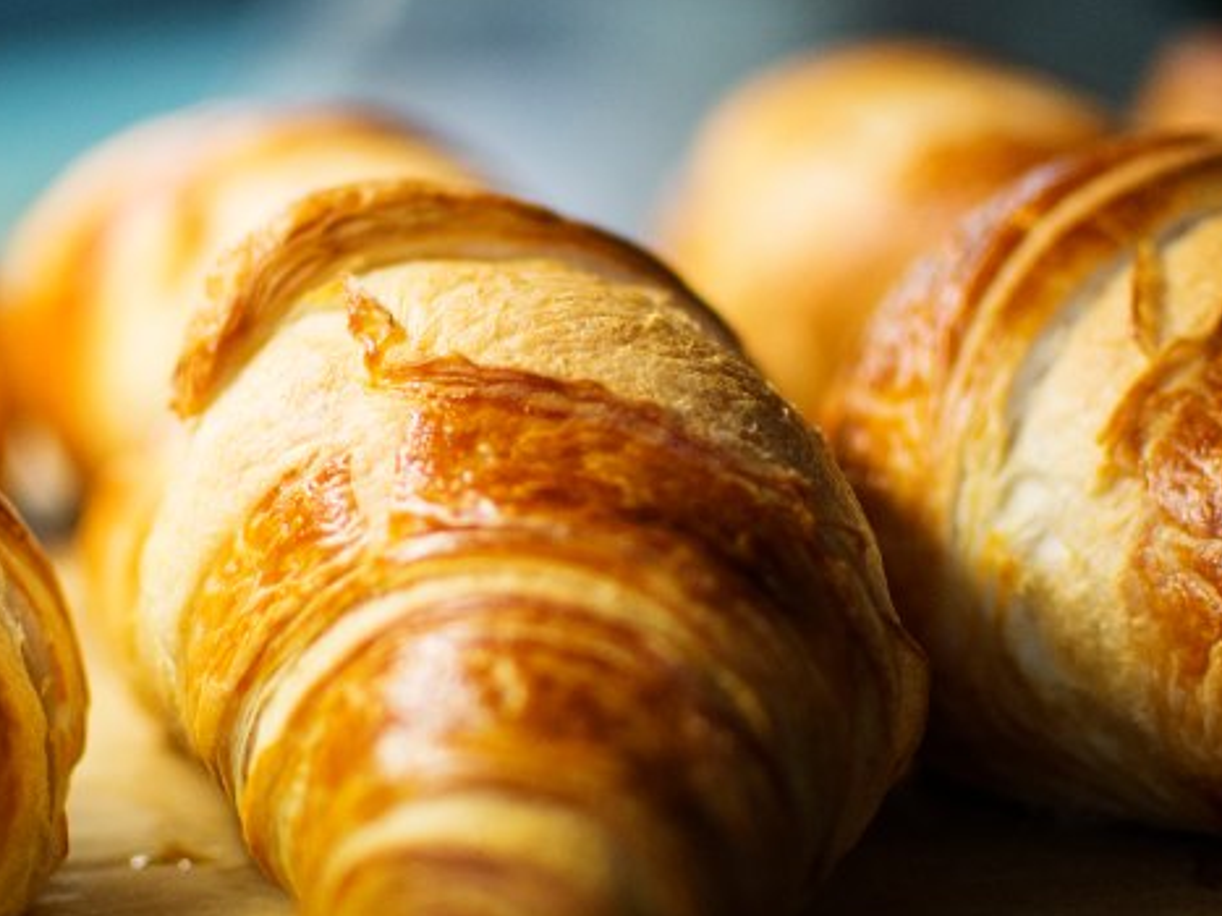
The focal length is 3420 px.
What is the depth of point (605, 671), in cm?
28.7
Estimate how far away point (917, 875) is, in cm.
33.3
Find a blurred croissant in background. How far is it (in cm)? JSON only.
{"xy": [846, 187], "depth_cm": 52.4}
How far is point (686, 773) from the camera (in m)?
0.282
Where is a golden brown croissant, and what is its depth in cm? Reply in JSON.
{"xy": [511, 624], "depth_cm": 29.0}
